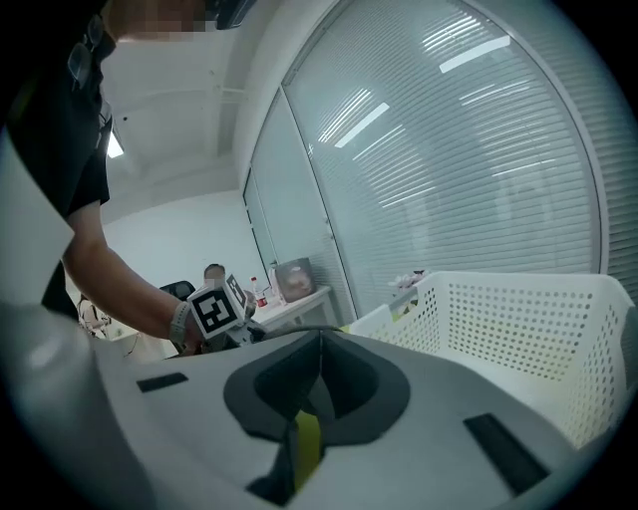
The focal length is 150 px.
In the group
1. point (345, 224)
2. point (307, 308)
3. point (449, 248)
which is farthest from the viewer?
point (307, 308)

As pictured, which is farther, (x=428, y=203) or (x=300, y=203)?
(x=300, y=203)

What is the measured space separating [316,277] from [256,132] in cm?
158.1

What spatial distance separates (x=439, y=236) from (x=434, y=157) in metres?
0.266

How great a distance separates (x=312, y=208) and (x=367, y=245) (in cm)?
43.3

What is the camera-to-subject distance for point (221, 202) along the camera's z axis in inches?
88.96

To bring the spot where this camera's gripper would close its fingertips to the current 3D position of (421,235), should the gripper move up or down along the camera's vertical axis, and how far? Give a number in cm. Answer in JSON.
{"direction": "up", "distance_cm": 11.8}

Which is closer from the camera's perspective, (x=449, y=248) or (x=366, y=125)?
(x=449, y=248)

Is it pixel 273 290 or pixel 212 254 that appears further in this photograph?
pixel 212 254

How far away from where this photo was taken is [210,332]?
169mm

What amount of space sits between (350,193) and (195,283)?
2628 millimetres

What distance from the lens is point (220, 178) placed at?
226.4 cm

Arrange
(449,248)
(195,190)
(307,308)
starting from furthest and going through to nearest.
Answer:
(195,190), (307,308), (449,248)

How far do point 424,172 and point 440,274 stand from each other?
14.18 inches

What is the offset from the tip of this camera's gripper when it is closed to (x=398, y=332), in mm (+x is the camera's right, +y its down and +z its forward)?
(150, 92, 133)

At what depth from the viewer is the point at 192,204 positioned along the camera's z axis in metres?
2.051

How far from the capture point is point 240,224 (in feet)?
7.797

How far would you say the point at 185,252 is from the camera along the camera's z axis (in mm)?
1972

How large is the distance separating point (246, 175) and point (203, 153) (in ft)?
4.575

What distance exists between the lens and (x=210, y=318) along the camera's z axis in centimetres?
17.3

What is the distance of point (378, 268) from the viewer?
2.255ft

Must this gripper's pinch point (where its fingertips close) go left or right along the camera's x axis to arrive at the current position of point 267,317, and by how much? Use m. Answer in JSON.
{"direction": "left", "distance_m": 0.291}

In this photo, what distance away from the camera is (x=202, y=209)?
212.1 cm

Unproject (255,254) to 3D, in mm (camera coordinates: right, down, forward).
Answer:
(-1100, 22, 2459)

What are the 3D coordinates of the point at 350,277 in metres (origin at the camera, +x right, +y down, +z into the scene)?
(0.175, 0.140, 0.851)

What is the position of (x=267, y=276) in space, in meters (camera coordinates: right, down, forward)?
(-0.914, 0.406, 2.534)

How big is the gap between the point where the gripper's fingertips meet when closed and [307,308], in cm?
87.0
